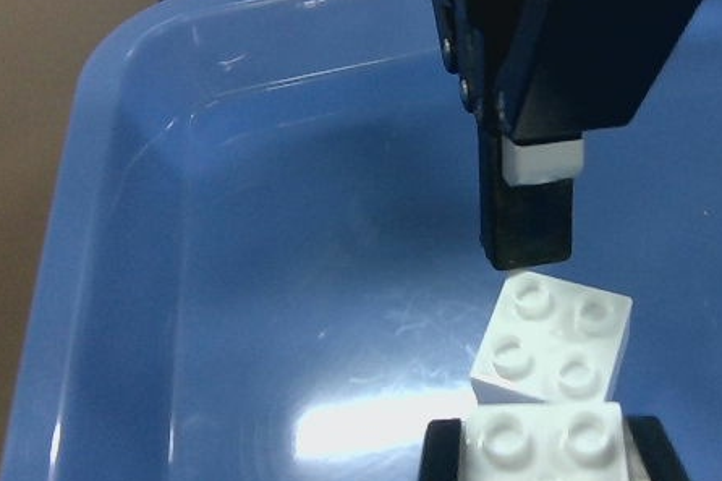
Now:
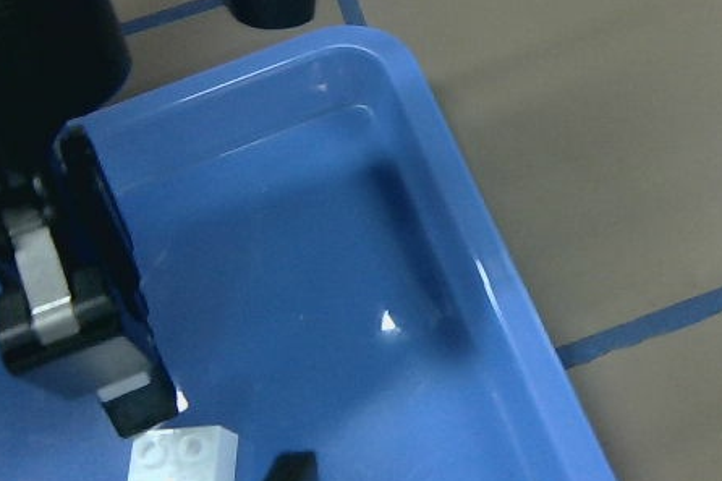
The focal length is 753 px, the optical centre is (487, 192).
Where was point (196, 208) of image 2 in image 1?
hidden
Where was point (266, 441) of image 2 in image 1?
[662, 342]
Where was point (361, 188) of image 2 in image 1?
out of view
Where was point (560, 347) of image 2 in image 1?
out of view
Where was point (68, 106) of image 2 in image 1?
moved
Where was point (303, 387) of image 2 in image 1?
[712, 284]
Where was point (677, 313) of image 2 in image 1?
out of view
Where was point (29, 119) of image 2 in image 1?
moved
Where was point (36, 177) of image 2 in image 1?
moved
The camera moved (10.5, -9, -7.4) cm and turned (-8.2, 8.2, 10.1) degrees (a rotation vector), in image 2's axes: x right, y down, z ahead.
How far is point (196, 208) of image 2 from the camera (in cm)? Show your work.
Same point in image 1: hidden, so can't triangulate
Depth by eye ≈ 33.5 cm
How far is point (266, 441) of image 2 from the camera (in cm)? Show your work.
Same point in image 1: (662, 342)
Lens distortion: small
Corrected for the turn = (662, 342) rotated by (8.2, -8.2, -10.1) degrees = (563, 208)
Disparity in x = 563 - 266 = 297 px
Pixels from centre = 563 - 487 = 76 px
Depth = (focal length × move right - pixels from centre × move ahead) / disparity = (753 × 10.5 - 76 × (-7.4)) / 297 = (7906.5 - (-562.4)) / 297 = 8468.9 / 297 = 28.5 cm
